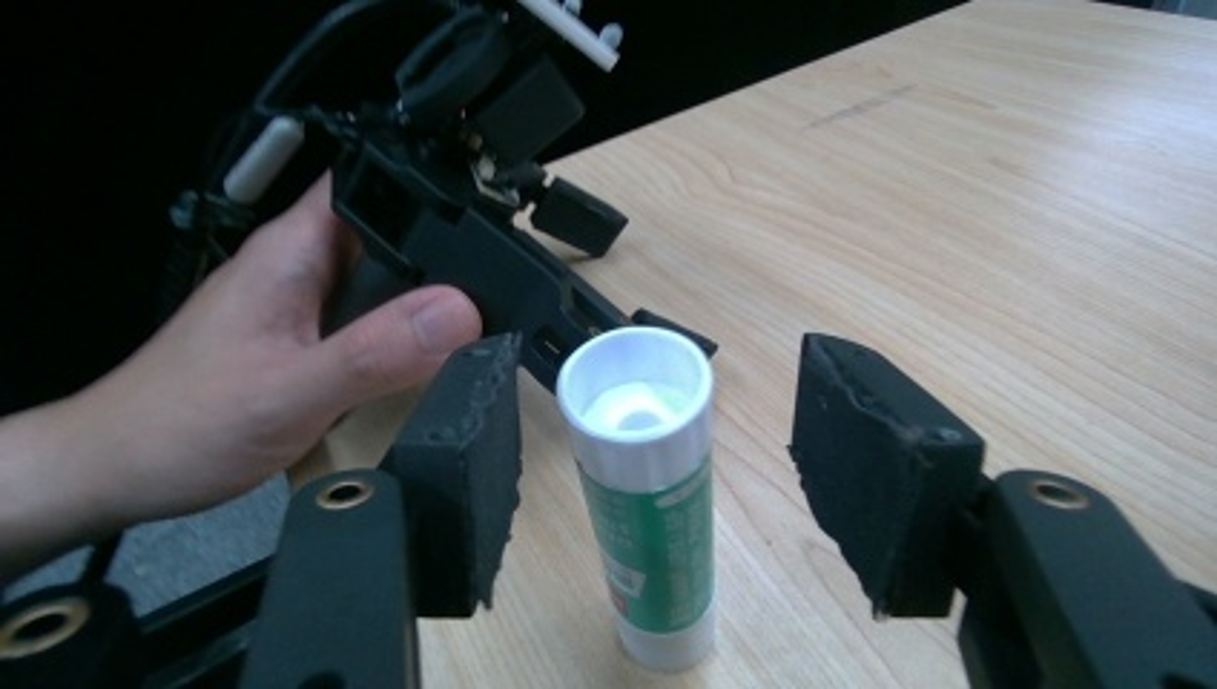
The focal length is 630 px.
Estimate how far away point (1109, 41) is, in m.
0.398
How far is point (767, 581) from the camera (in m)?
0.172
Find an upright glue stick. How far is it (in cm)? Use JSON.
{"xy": [644, 486], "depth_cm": 10.1}
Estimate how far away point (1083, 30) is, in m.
0.416
